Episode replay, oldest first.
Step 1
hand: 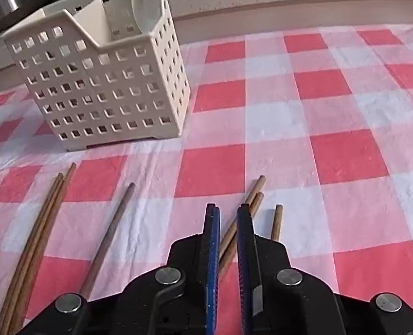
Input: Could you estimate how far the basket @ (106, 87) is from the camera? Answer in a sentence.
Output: The z-distance from the camera to the basket @ (106, 87) is 27 cm.
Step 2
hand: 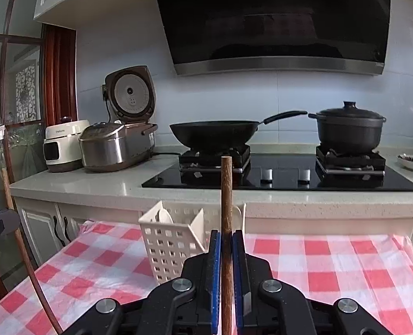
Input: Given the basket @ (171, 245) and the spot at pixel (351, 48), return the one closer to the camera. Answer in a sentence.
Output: From the camera's viewpoint, the closer of the basket @ (171, 245) and the spot at pixel (351, 48) is the basket @ (171, 245).
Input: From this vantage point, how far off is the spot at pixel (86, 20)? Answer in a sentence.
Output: The z-distance from the camera to the spot at pixel (86, 20) is 114 cm.
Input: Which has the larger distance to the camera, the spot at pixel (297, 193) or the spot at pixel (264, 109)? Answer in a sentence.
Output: Given the spot at pixel (297, 193) and the spot at pixel (264, 109), the farther one from the lens is the spot at pixel (264, 109).
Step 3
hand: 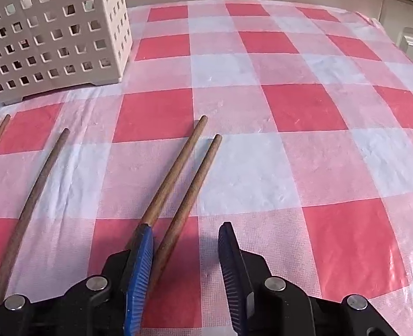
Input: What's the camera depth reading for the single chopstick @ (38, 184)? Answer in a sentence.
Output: Measured from the camera, the single chopstick @ (38, 184) is 16 cm away.
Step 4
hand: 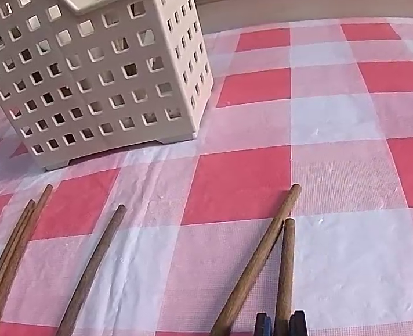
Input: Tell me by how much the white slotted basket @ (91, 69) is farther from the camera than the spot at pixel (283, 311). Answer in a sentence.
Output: In this image, the white slotted basket @ (91, 69) is behind the spot at pixel (283, 311) by roughly 9 cm.
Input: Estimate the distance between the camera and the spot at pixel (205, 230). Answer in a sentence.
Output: The camera sees the spot at pixel (205, 230) at a depth of 18 cm.
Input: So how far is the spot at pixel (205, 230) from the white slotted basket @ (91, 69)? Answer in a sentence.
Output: The distance of the spot at pixel (205, 230) from the white slotted basket @ (91, 69) is about 13 cm.
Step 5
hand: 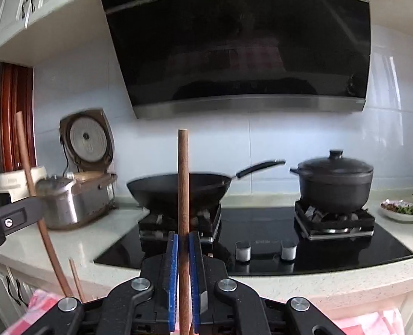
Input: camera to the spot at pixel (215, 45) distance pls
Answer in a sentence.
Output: In camera coordinates, the spot at pixel (215, 45) has a depth of 70 cm.
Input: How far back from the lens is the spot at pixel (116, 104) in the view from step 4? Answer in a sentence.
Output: The camera sees the spot at pixel (116, 104) in the view from step 4 at a depth of 24 cm.
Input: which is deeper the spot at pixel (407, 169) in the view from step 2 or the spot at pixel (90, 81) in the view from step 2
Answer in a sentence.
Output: Between the spot at pixel (407, 169) in the view from step 2 and the spot at pixel (90, 81) in the view from step 2, the more distant from the lens is the spot at pixel (90, 81) in the view from step 2.
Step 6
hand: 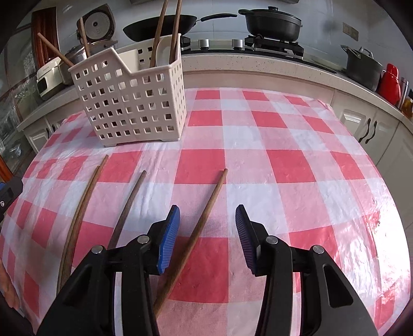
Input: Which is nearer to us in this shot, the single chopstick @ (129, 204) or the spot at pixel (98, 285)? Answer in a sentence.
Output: Of the single chopstick @ (129, 204) and the spot at pixel (98, 285), the camera is closer to the spot at pixel (98, 285).
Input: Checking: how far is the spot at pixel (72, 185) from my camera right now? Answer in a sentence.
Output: The camera is separated from the spot at pixel (72, 185) by 18 cm.
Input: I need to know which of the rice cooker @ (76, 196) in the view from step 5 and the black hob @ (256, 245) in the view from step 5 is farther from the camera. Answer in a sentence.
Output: Of the rice cooker @ (76, 196) in the view from step 5 and the black hob @ (256, 245) in the view from step 5, the camera is farther from the rice cooker.
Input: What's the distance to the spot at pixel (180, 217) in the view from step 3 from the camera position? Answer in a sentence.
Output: Along the camera's viewing axis, the spot at pixel (180, 217) in the view from step 3 is 14 cm out.
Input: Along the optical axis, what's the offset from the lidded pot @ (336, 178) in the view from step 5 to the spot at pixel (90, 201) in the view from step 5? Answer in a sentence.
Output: Compared with the lidded pot @ (336, 178) in the view from step 5, the spot at pixel (90, 201) in the view from step 5 is farther from the lens by 24 cm.
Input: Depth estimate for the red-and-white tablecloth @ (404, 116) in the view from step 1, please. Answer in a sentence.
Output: The camera sees the red-and-white tablecloth @ (404, 116) in the view from step 1 at a depth of 26 cm.
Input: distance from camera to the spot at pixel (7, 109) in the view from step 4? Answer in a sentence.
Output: The spot at pixel (7, 109) in the view from step 4 has a depth from the camera of 24 cm.
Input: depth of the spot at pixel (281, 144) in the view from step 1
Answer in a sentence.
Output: The distance from the camera to the spot at pixel (281, 144) in the view from step 1 is 27 cm.
